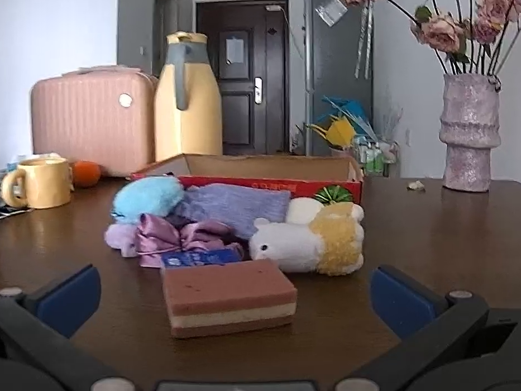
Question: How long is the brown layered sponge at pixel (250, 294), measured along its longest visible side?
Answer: 10.1 cm

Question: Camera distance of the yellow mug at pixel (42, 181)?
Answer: 65.8 cm

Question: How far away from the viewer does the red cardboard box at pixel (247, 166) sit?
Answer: 78.6 cm

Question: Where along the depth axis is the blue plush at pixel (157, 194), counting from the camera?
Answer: 47.5 cm

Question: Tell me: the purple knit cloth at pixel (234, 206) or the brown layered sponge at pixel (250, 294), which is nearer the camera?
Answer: The brown layered sponge

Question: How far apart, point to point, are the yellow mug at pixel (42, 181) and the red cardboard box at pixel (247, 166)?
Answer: 37.6 cm

